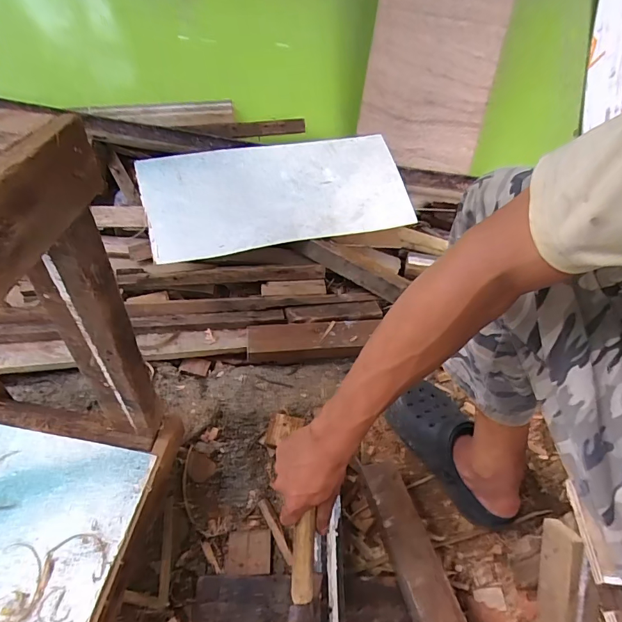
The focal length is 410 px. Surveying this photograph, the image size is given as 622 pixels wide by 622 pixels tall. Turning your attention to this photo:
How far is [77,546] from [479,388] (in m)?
0.538

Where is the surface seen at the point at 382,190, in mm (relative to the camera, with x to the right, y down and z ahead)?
(174, -294, 1001)

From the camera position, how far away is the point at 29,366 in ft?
2.396

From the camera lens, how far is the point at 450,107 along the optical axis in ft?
3.707

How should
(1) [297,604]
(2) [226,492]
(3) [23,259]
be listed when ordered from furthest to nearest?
(2) [226,492] > (1) [297,604] > (3) [23,259]

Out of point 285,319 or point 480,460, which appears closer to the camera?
point 480,460

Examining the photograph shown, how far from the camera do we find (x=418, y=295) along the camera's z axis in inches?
14.19

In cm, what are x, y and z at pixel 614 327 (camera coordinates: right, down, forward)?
(27.5, 1.5, 37.4)

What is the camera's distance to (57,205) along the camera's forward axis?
28.6cm

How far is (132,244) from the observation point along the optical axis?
925 millimetres

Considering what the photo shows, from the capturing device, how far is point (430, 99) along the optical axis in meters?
1.090

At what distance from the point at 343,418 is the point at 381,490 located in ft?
0.906

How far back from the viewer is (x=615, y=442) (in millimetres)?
370

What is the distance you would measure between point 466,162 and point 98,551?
4.178ft

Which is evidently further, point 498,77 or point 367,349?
point 498,77

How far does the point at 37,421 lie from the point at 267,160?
0.702 metres

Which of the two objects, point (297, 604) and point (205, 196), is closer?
point (297, 604)

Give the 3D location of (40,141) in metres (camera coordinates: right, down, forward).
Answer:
(-0.178, -0.112, 0.270)

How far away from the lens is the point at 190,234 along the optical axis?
2.861 ft

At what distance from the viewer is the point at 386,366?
1.260 feet

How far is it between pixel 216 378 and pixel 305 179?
50.3cm

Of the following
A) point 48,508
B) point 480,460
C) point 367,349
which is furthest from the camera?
point 480,460

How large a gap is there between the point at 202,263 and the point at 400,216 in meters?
0.477
